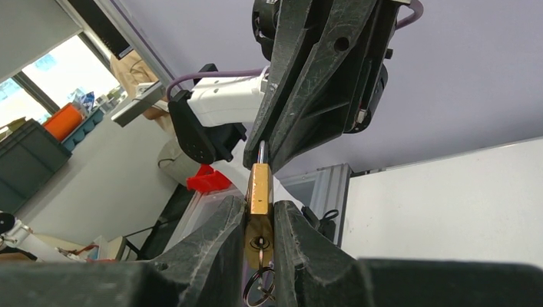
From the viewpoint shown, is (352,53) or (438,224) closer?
(352,53)

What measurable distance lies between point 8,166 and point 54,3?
1.53 metres

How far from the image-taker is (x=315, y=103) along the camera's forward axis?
0.20 m

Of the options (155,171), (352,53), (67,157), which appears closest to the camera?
(352,53)

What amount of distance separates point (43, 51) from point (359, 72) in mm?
2984

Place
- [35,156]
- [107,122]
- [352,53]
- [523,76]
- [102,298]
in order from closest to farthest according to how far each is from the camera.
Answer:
[102,298]
[352,53]
[523,76]
[35,156]
[107,122]

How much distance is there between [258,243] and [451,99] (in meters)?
0.69

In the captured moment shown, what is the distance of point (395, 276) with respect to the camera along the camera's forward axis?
0.106ft

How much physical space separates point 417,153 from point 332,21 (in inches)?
27.63

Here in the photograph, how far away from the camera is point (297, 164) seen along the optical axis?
94.6 cm

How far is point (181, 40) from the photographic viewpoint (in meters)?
0.75

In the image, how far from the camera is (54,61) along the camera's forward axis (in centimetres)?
254.3

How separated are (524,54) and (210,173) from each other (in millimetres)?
917

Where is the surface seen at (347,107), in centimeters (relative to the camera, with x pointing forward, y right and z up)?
(21.9, 5.0, 3.0)

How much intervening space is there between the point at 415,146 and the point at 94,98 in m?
2.58

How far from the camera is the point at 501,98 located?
2.168 feet

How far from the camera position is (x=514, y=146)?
0.67m

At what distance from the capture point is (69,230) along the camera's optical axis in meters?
2.09

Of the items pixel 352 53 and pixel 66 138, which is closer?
pixel 352 53

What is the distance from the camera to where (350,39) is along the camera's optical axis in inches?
7.14

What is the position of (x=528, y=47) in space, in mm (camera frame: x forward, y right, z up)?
(588, 453, 187)

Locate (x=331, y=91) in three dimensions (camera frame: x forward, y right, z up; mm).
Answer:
(213, 38, 39)

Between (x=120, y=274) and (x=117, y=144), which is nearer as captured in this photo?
(x=120, y=274)
